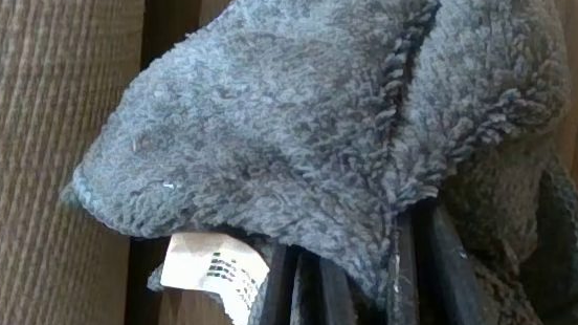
point-to-point distance the cloth located at x=355, y=63–point x=203, y=266 (inches) ... 1.8
point x=331, y=277-point x=203, y=266 closer to camera ... point x=331, y=277
distance camera to point x=335, y=92 (inches) ... 4.4
